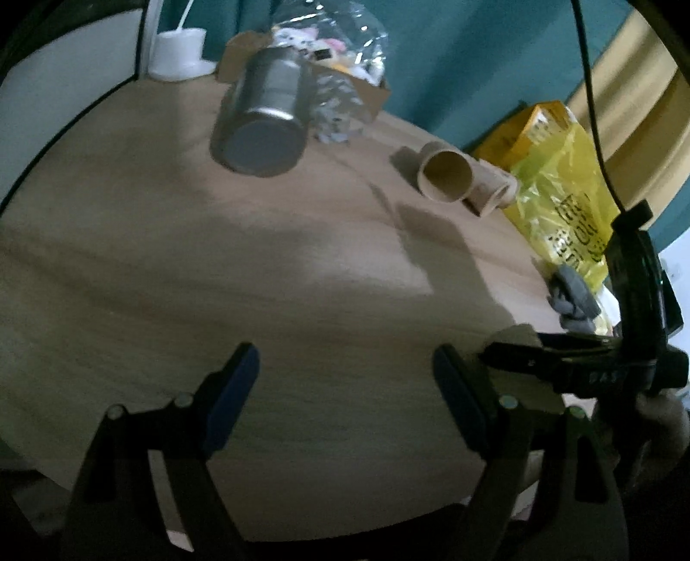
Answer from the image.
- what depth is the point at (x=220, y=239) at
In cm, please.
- Depth: 16.7cm.
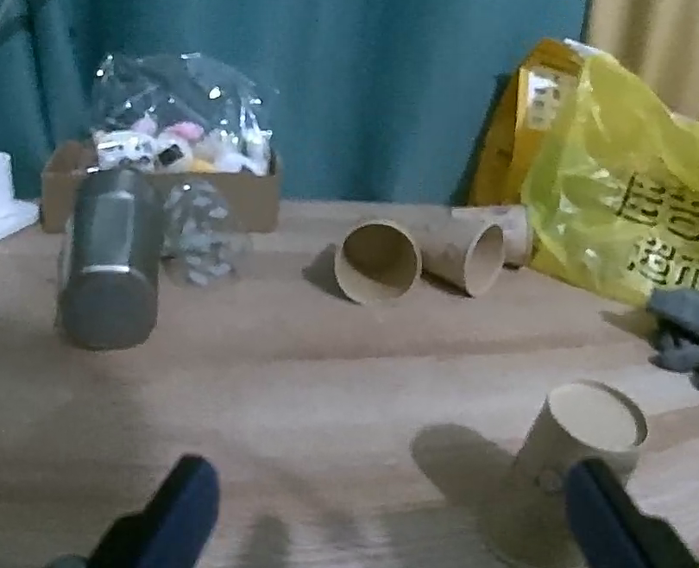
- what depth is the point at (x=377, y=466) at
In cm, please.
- Depth: 28.4cm.
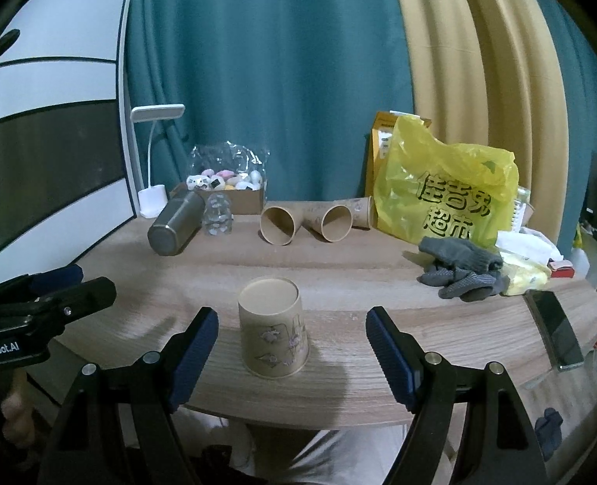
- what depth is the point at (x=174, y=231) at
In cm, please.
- Depth: 38.4cm.
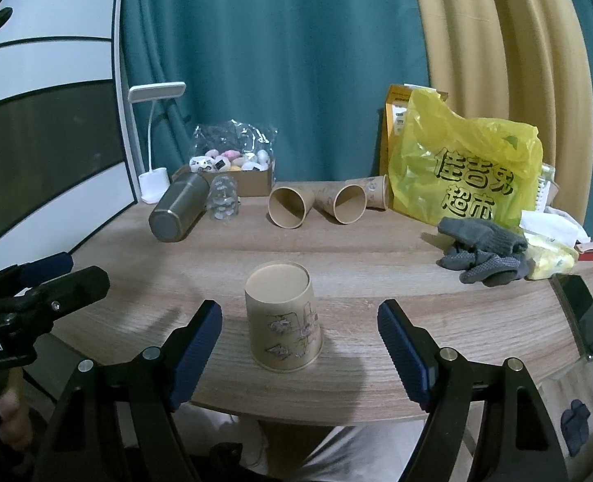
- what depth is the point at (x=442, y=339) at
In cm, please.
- Depth: 21.2cm.
